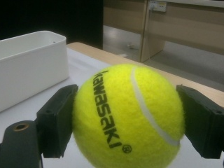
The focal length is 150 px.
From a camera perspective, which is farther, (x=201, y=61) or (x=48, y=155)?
(x=201, y=61)

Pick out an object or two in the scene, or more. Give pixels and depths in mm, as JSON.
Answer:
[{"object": "long white bin", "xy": [9, 73], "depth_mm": 254}, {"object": "yellow tennis ball", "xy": [129, 116], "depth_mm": 69}]

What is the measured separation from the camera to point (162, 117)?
72 mm

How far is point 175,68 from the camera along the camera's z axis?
1894 millimetres

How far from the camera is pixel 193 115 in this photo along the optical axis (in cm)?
7.9

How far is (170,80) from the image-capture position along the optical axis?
40.4cm

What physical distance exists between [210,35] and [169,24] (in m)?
0.392

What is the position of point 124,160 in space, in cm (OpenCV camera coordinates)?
(0.6, 3.6, 7.0)

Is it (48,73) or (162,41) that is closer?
(48,73)

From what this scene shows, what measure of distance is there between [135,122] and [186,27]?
65.15 inches

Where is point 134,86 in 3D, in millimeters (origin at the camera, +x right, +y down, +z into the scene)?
(11, 2, 73)

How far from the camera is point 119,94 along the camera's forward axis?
72 millimetres

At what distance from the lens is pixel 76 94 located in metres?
0.091

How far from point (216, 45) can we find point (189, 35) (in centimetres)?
25.4

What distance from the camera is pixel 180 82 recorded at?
1.282 ft

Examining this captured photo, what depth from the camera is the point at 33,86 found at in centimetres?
29.9

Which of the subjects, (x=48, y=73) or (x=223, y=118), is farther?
(x=48, y=73)

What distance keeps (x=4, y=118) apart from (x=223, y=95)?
1.504 ft
